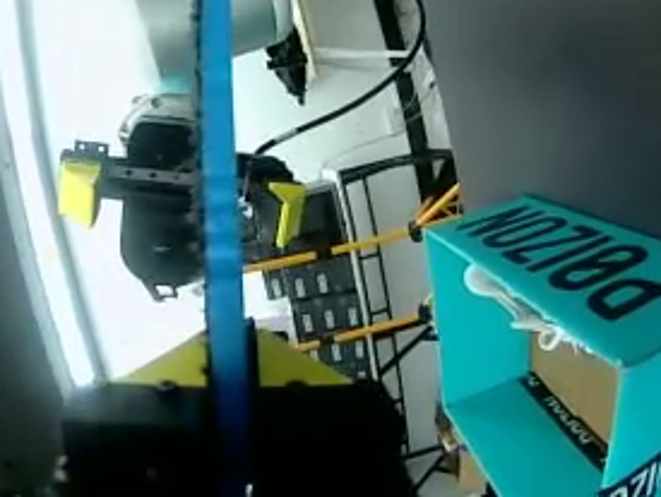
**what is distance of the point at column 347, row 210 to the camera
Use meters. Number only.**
2.690

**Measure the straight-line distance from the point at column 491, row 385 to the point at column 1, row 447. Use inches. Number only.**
142.3

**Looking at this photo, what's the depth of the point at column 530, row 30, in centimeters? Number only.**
52.7

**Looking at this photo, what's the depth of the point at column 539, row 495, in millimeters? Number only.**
502

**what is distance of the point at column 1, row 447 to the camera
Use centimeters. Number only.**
293.3

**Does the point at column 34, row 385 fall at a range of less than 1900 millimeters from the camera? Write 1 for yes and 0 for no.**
0

